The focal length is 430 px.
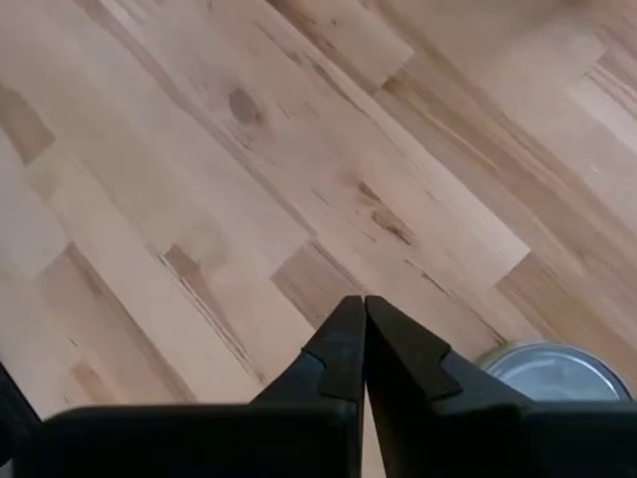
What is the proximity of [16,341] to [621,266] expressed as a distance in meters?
0.403

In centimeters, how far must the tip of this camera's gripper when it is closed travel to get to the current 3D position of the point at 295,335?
17.5

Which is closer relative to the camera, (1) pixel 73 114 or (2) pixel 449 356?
(2) pixel 449 356

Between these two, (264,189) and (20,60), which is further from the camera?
(20,60)

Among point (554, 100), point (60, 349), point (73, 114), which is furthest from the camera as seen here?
point (73, 114)

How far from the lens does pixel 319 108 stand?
0.963 feet

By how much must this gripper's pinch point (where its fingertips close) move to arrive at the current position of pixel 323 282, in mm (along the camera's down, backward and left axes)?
(9, -169, 9)

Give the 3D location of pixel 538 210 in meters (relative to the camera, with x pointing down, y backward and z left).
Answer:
(-0.018, -0.263, -0.136)

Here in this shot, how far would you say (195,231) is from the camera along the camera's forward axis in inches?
11.65

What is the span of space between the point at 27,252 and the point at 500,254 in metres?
0.329

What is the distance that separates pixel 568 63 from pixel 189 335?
0.305m

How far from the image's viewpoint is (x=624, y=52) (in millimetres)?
267

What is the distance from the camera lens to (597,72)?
0.268 m

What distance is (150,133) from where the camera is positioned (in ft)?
1.020

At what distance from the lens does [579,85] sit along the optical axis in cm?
26.9

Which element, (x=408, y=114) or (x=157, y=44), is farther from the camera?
(x=157, y=44)

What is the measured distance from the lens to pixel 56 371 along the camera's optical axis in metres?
0.298

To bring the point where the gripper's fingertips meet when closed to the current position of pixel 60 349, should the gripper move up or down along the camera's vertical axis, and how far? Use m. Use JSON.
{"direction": "down", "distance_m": 0.059}

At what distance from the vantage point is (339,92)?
11.52 inches

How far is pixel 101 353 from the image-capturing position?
0.968 feet

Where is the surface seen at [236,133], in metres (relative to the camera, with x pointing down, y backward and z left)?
(-0.074, -0.300, 0.057)

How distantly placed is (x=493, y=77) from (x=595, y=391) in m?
0.196

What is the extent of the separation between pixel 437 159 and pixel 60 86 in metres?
0.286

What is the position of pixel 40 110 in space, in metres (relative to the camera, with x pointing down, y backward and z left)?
(-0.098, -0.328, 0.212)

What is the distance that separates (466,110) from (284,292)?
6.60 inches

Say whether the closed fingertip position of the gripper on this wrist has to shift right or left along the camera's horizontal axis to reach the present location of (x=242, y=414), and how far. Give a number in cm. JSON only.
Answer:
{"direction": "left", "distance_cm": 1.9}

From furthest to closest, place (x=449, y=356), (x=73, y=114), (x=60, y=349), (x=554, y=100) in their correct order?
(x=73, y=114) → (x=60, y=349) → (x=554, y=100) → (x=449, y=356)
